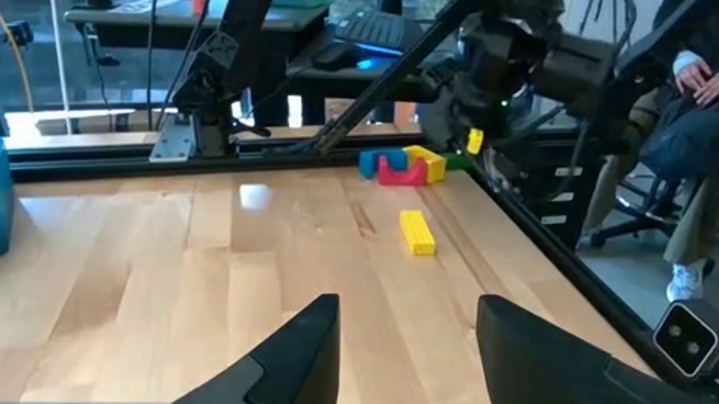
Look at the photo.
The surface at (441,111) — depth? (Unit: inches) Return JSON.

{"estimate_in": 23.1}

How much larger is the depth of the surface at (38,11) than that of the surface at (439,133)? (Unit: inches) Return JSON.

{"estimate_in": 90.2}

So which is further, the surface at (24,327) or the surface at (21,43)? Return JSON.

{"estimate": "surface at (21,43)"}

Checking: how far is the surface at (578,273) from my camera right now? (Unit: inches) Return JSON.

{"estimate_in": 19.3}

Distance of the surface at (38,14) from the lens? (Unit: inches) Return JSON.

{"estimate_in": 113.1}

